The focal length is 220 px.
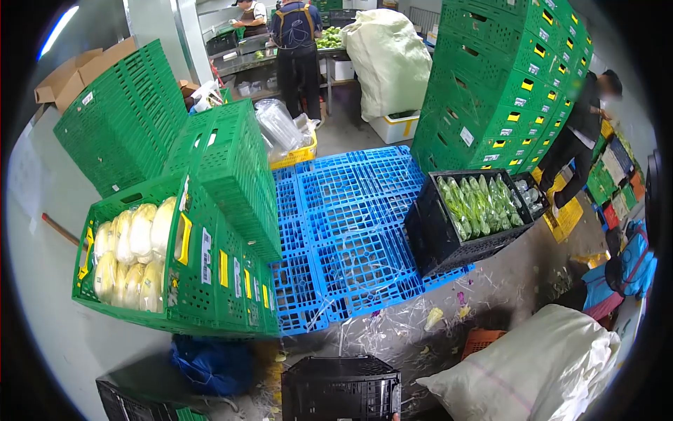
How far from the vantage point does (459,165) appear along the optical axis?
113.7 centimetres

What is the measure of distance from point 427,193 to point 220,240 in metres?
0.926

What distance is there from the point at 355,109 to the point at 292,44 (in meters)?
0.996

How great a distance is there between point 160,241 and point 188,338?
3.154ft

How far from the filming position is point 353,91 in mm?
2046

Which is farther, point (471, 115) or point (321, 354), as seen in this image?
point (321, 354)

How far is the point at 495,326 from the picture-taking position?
106.6 centimetres

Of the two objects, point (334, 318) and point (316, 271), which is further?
point (316, 271)

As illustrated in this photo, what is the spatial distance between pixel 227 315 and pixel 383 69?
6.031ft

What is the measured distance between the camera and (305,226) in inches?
52.44

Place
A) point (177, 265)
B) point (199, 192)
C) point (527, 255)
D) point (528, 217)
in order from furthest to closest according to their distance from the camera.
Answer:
point (527, 255), point (528, 217), point (199, 192), point (177, 265)

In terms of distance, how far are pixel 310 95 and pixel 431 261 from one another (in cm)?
160.0

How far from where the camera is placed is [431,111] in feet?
4.181

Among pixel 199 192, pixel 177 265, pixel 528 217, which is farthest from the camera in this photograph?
pixel 528 217

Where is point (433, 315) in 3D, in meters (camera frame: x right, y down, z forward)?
(0.632, 0.715, 1.139)

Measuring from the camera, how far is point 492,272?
1.252m

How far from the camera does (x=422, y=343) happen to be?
3.425 ft

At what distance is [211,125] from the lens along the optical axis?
0.851 m

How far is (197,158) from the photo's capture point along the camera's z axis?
0.735 meters

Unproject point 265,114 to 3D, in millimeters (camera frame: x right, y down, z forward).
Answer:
(-472, -612, 1325)

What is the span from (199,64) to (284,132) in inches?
38.69

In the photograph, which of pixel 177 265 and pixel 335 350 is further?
pixel 335 350

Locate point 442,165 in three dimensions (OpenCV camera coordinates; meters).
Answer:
(0.735, -0.261, 1.333)
